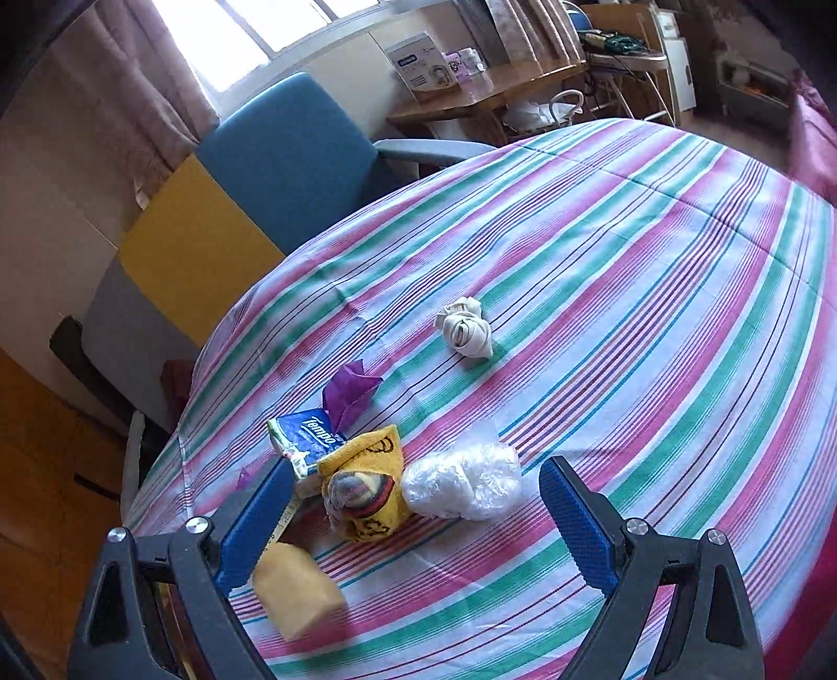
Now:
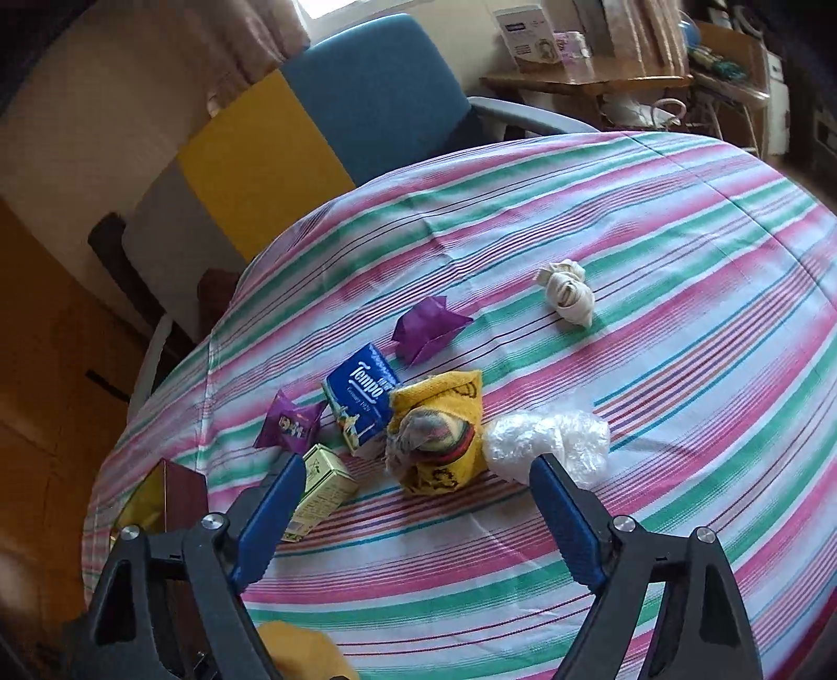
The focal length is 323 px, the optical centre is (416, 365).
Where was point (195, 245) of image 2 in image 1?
[150, 340]
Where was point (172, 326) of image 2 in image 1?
[145, 421]
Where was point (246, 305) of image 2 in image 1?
[202, 397]
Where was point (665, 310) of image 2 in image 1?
[566, 318]
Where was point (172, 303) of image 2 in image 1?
[140, 399]
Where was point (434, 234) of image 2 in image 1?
[347, 300]
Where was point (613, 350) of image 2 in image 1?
[518, 373]
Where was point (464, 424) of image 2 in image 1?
[381, 477]
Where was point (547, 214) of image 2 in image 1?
[445, 253]
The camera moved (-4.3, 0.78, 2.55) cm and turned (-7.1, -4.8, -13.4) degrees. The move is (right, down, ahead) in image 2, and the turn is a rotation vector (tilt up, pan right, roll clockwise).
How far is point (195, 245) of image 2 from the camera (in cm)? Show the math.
In image 1: (150, 340)
Lens distortion: too large to triangulate
Depth ≈ 73.6 cm
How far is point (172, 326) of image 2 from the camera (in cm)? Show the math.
In image 1: (145, 421)
Lens distortion: too large to triangulate
Depth ≈ 86.6 cm
